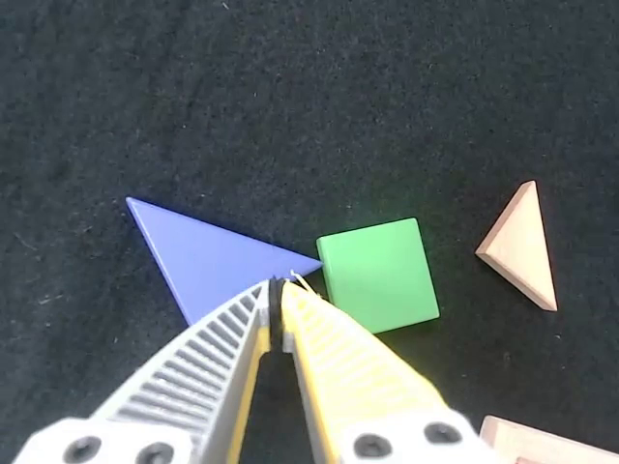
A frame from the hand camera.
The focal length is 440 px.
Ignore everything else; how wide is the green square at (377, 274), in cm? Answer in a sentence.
The real width of the green square at (377, 274) is roughly 3.6 centimetres.
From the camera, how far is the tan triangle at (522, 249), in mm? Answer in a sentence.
The tan triangle at (522, 249) appears at a camera distance of 159 millimetres.
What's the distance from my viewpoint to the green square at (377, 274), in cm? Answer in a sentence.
Seen from the camera, the green square at (377, 274) lies at a depth of 14.7 centimetres.
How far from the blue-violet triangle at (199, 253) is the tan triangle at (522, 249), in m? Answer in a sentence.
The vector from the tan triangle at (522, 249) to the blue-violet triangle at (199, 253) has a length of 0.114 metres.
